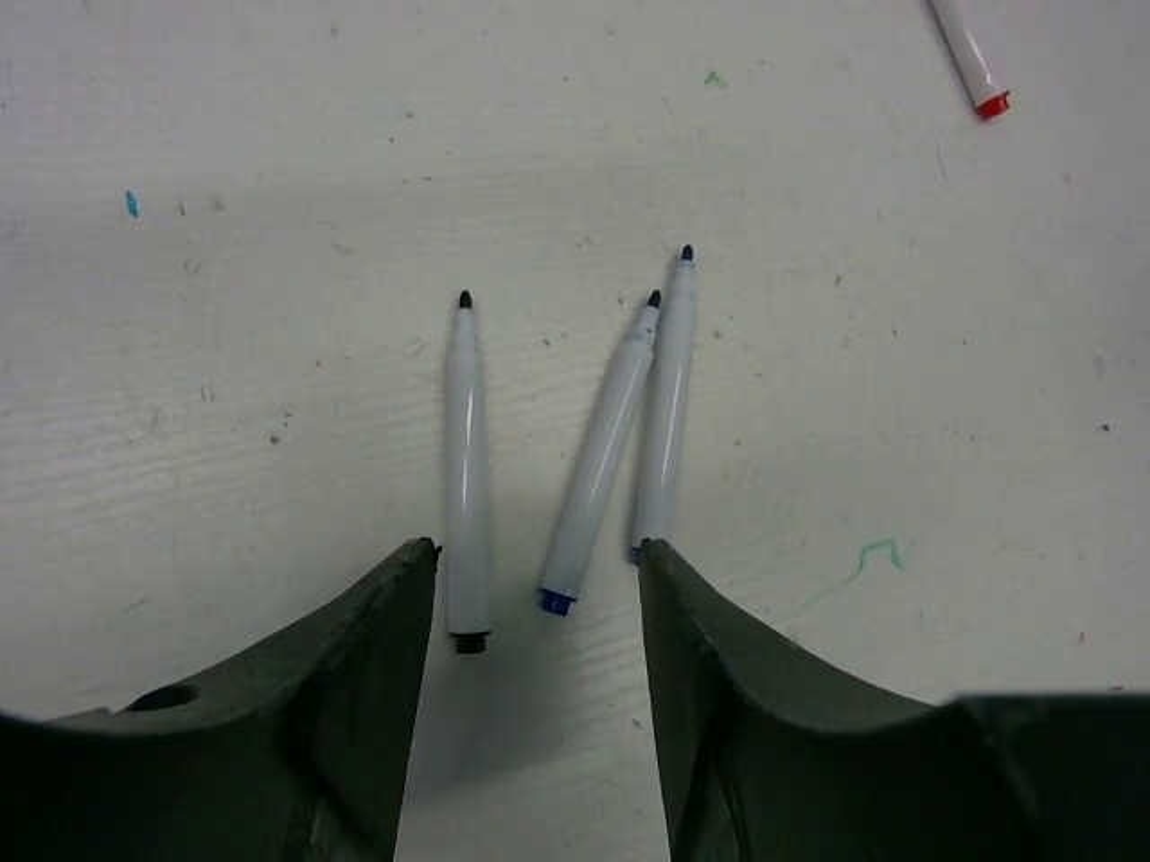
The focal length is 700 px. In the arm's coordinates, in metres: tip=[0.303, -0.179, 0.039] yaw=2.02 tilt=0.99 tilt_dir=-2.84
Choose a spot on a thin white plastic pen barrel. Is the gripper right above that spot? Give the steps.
Thin white plastic pen barrel: pixel (660, 457)
Where the gripper would land: (526, 548)
Offset right in the picture ≈ 0.035 m
Offset up in the picture ≈ 0.023 m
Picture right, in the arm's axes = (cos(yaw), sin(yaw)) = (cos(2.02), sin(2.02)) = (-0.434, 0.901)
Picture up, in the arm's axes = (-sin(yaw), cos(yaw)) = (-0.901, -0.434)
Move = offset right * picture right + offset up * picture up = 0.035 * (-0.434, 0.901) + 0.023 * (-0.901, -0.434) = (-0.036, 0.022) m
Target = tip + move = (0.303, -0.179) + (-0.036, 0.022) = (0.267, -0.157) m
Length of the move = sqrt((-0.036)^2 + 0.022^2) = 0.042 m
Lined up (within 0.02 m)? 0.042 >= 0.02, so no
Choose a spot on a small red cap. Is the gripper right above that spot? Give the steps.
Small red cap: pixel (996, 106)
Where the gripper would land: (526, 548)
Offset right in the picture ≈ 0.151 m
Offset up in the picture ≈ 0.139 m
Picture right, in the arm's axes = (cos(yaw), sin(yaw)) = (cos(2.02), sin(2.02)) = (-0.434, 0.901)
Picture up, in the arm's axes = (-sin(yaw), cos(yaw)) = (-0.901, -0.434)
Move = offset right * picture right + offset up * picture up = 0.151 * (-0.434, 0.901) + 0.139 * (-0.901, -0.434) = (-0.191, 0.076) m
Target = tip + move = (0.303, -0.179) + (-0.191, 0.076) = (0.112, -0.103) m
Length of the move = sqrt((-0.191)^2 + 0.076^2) = 0.206 m
Lined up (within 0.02 m)? 0.206 >= 0.02, so no
